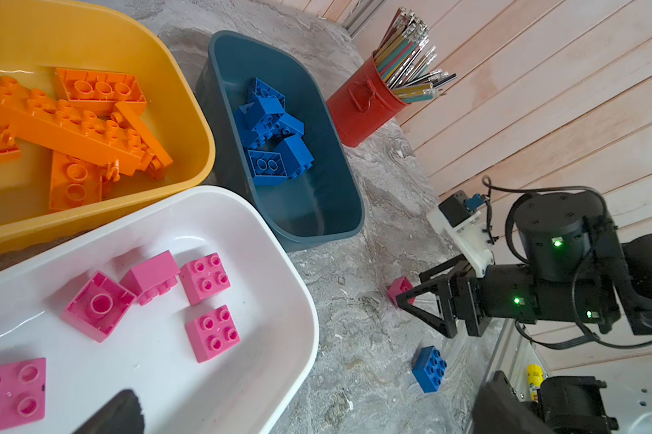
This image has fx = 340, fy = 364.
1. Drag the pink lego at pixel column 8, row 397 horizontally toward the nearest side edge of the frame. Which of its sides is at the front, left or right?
left
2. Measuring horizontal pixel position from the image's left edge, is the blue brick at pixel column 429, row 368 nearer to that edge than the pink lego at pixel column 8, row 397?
no
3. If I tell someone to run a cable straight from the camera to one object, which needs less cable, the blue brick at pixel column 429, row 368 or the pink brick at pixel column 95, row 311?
the pink brick
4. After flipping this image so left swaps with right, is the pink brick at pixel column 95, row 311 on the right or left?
right
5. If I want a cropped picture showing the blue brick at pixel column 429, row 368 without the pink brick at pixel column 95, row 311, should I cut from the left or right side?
left
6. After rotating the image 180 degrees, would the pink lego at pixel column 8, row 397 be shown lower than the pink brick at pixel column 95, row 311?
no
